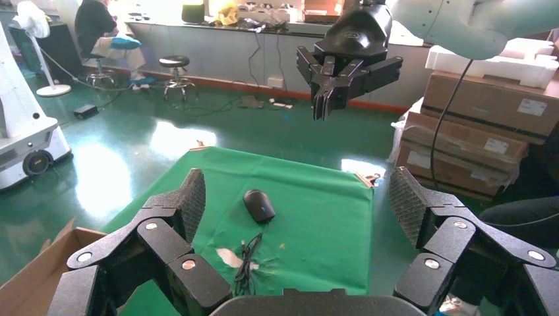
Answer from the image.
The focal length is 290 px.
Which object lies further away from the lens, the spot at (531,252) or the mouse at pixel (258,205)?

The mouse at pixel (258,205)

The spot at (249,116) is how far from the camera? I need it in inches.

108.3 in

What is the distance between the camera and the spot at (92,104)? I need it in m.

2.847 m

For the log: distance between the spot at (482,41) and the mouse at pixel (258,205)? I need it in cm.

54.7 cm

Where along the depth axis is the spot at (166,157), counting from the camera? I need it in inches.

84.1 in

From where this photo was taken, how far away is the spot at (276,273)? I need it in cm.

55.7 cm

